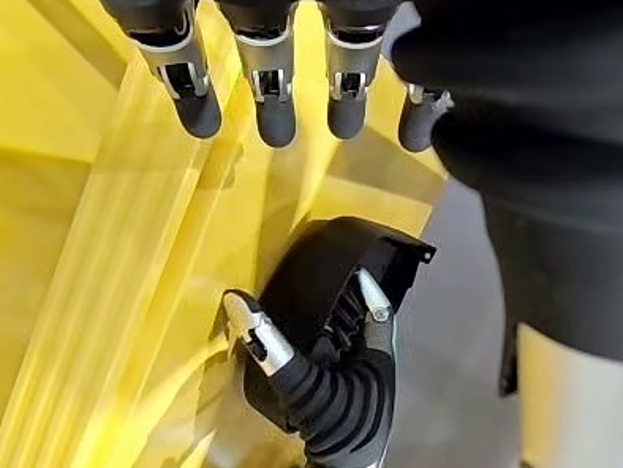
farther from viewpoint the point at (301, 190) vs the point at (426, 5)	The point at (301, 190)
the point at (182, 283) distance from viewpoint	227 mm
camera range to the point at (584, 150)	53 mm
how much farther the point at (211, 68) is than the point at (579, 233)	138 mm
the point at (280, 19) depth (from camera)	129 mm
